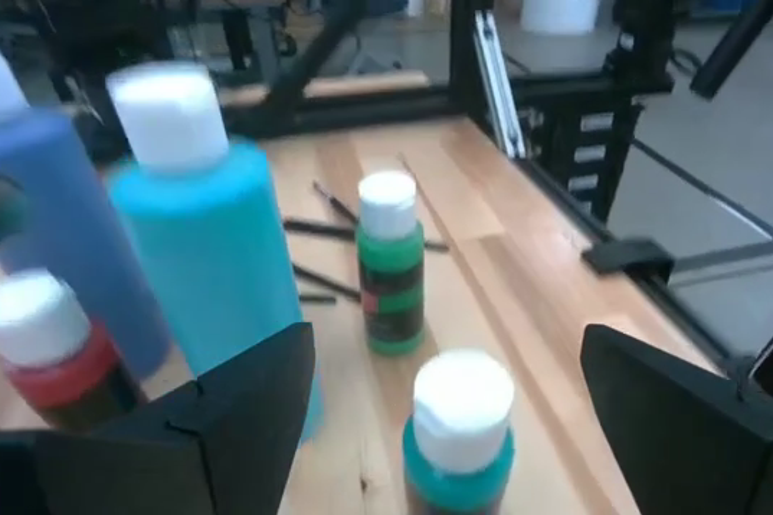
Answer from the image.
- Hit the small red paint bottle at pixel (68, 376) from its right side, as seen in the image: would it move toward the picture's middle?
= no
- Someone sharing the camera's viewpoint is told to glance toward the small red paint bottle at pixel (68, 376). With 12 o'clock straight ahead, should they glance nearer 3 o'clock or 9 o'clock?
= 9 o'clock
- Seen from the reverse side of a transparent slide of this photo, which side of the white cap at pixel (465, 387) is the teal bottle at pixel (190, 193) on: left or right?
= right
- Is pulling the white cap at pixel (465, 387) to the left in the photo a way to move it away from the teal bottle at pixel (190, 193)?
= no
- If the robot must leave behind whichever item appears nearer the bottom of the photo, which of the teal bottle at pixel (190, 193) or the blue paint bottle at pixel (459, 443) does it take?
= the teal bottle
